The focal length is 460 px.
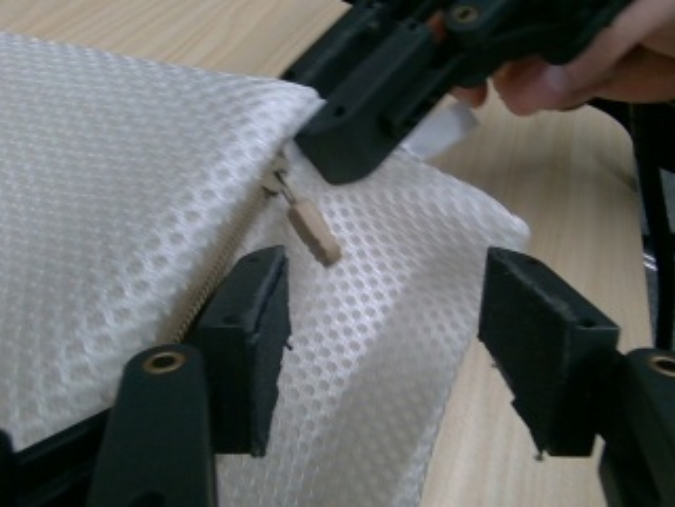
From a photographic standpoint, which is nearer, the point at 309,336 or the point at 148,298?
the point at 148,298

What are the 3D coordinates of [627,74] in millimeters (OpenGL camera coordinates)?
(106, 65, -163)

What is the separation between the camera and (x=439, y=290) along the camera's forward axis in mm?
122

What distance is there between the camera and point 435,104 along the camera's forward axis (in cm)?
11.4

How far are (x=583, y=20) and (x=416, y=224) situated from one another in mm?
63

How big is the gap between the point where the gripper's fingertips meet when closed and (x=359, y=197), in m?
0.025

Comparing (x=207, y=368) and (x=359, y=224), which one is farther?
(x=359, y=224)

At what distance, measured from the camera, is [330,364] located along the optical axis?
4.49 inches

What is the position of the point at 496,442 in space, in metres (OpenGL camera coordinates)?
(0.055, -0.065, -0.156)

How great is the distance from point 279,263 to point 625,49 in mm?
116

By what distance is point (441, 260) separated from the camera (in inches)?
4.83

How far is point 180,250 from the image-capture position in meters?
0.094

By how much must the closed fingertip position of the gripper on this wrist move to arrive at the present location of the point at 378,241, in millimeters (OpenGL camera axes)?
(-1, 11, -9)

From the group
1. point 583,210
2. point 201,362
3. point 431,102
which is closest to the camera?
point 201,362

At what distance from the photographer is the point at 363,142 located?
11.1 cm

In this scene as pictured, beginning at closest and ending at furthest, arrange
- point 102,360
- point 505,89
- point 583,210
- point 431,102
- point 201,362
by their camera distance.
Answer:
point 201,362 → point 102,360 → point 431,102 → point 505,89 → point 583,210

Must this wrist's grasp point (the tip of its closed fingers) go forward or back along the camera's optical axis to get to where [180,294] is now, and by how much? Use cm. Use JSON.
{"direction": "back", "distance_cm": 1.9}

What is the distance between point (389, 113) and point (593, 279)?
157 mm

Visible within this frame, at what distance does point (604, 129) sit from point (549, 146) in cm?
5.8

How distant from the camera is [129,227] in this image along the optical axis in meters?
0.098

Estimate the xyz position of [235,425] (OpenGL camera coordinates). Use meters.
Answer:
(-0.015, -0.026, -0.069)

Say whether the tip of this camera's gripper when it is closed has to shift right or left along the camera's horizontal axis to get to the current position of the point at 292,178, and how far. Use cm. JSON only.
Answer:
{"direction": "left", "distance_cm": 2.3}

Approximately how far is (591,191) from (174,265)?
24.2 cm

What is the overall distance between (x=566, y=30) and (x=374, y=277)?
0.076m

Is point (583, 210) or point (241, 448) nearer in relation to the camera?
point (241, 448)

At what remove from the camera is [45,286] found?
3.83 inches

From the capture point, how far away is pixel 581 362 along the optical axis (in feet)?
0.218
